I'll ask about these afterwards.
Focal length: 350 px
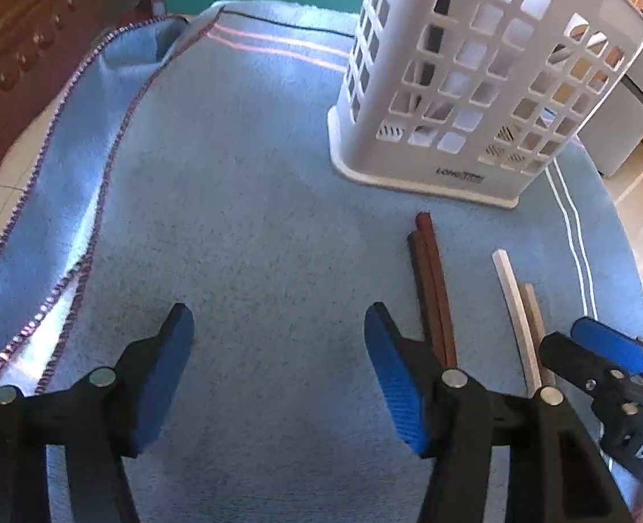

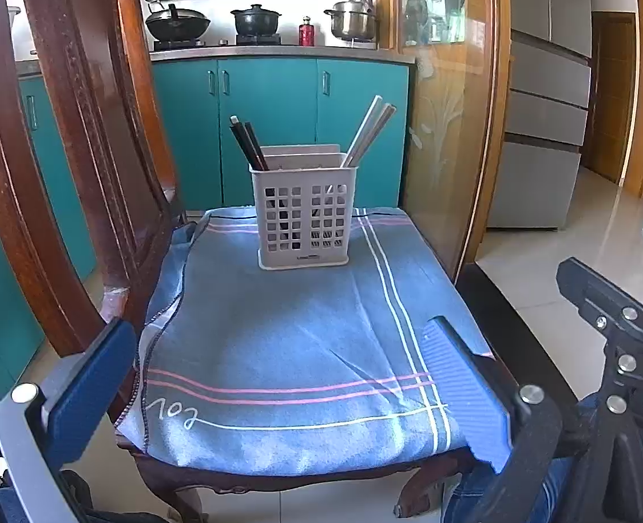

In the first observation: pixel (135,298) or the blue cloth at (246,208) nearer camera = Pixel (135,298)
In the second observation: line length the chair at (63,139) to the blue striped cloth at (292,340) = 0.311 m
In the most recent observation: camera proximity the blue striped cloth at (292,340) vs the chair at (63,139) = The chair
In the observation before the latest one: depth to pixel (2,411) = 0.048 m
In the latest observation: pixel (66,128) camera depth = 0.225 m
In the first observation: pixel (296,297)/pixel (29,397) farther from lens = Pixel (296,297)
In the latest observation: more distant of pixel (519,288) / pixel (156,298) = Pixel (519,288)
